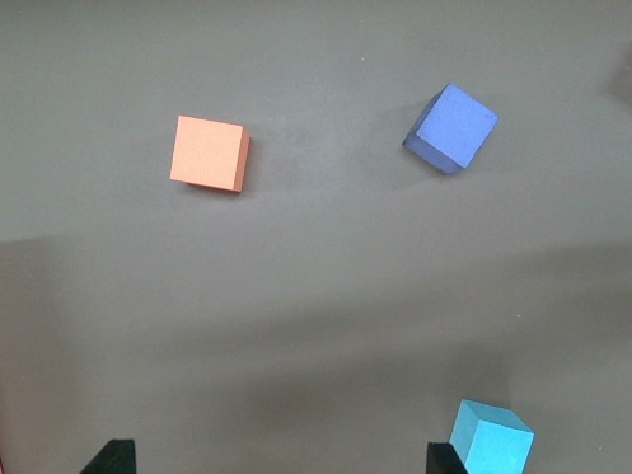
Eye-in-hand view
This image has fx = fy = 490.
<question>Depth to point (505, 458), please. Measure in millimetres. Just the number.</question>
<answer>487</answer>
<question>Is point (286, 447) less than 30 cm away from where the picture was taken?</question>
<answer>nope</answer>
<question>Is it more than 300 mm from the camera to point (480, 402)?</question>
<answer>yep</answer>
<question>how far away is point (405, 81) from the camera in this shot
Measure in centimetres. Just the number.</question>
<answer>52.4</answer>
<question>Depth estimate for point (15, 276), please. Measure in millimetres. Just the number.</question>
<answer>518</answer>
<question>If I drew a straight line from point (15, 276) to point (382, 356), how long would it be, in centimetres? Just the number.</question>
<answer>40.3</answer>
